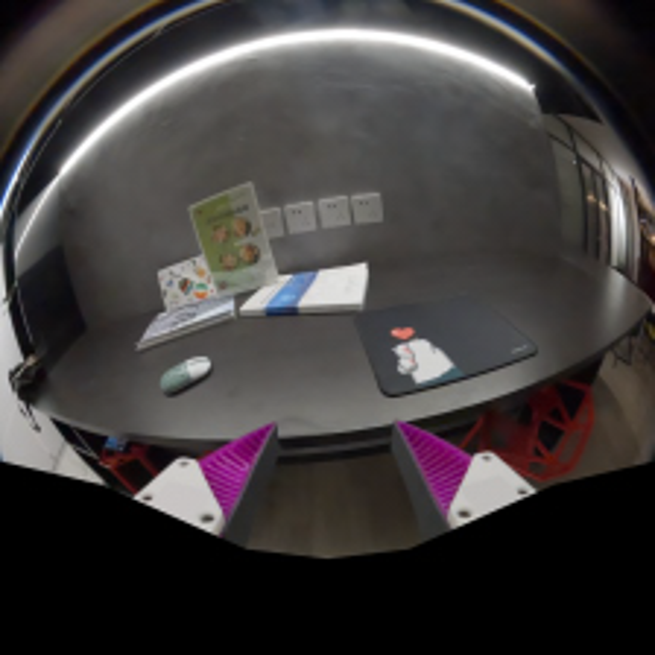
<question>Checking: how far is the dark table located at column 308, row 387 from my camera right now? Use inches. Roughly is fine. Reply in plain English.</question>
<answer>The camera is separated from the dark table located at column 308, row 387 by 14 inches.</answer>
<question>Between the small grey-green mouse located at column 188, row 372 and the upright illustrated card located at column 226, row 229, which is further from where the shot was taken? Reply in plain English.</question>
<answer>Given the upright illustrated card located at column 226, row 229 and the small grey-green mouse located at column 188, row 372, the farther one from the lens is the upright illustrated card.</answer>
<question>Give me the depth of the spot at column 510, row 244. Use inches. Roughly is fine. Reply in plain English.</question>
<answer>In camera coordinates, the spot at column 510, row 244 has a depth of 30 inches.</answer>
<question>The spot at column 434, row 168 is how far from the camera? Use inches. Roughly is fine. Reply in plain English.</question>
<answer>The distance from the camera to the spot at column 434, row 168 is 26 inches.</answer>
